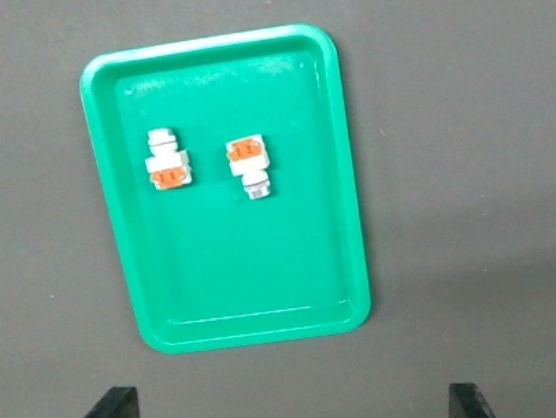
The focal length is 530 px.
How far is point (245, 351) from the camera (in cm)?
63.3
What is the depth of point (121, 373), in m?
0.643
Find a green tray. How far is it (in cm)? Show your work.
Position in the image: (226, 269)
Edges: (203, 39), (249, 343)
Size in pixels = √((249 − 203)² + (343 − 39)²) = 307 px
True size ≈ 32.9 cm
Depth = focal length × true size ÷ size in pixels = 530 × 32.9 ÷ 307 = 56.8 cm
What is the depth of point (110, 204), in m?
0.567
